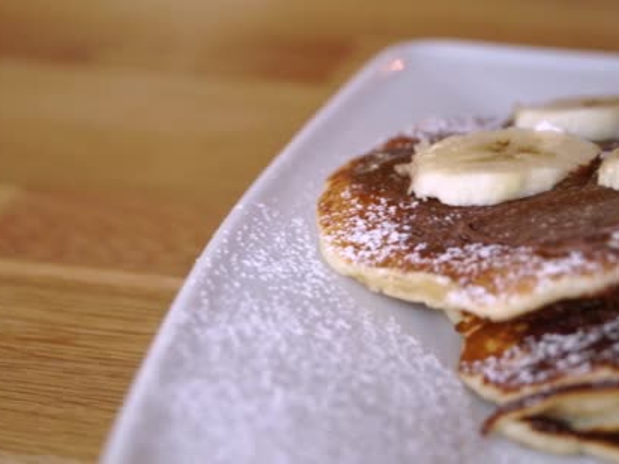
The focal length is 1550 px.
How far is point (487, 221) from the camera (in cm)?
25.1
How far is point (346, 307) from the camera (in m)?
0.241
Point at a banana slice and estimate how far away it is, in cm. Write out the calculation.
Position in the image: (496, 165)
Edge pixels: (412, 177), (598, 150)
Apparent span = sqrt((598 - 412)^2 + (177 - 150)^2) = 188 px
Real span ≈ 3.2 cm
Distance from the camera = focal length * real span / apparent span = 1550 * 3.2 / 188 = 26.4 cm
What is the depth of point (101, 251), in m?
0.313
